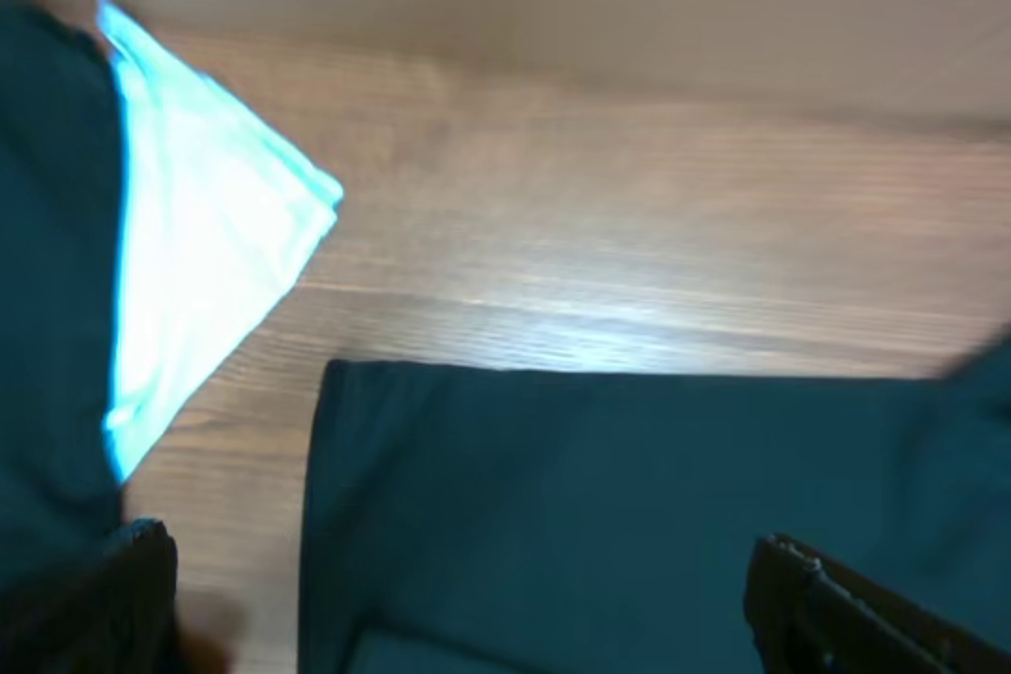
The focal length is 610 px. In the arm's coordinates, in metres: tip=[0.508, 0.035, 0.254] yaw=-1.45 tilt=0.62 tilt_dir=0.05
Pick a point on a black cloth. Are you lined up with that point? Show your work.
Black cloth: at (543, 506)
Where the gripper would land if lowered vertically: (438, 470)
Gap right in the picture ≈ 0.062 m
Gap up in the picture ≈ -0.021 m
Picture right, in the arm's axes = (cos(yaw), sin(yaw)) = (cos(-1.45), sin(-1.45)) = (0.121, -0.993)
Picture up, in the arm's axes = (-sin(yaw), cos(yaw)) = (0.993, 0.121)
Move = gap right * picture right + gap up * picture up = 0.062 * (0.121, -0.993) + (-0.021) * (0.993, 0.121) = (-0.013, -0.064) m
Target = tip + move = (0.508, 0.035) + (-0.013, -0.064) = (0.495, -0.029) m
Length of the move = sqrt((-0.013)^2 + (-0.064)^2) = 0.065 m
Lined up (within 0.02 m)? 0.065 >= 0.02, so no
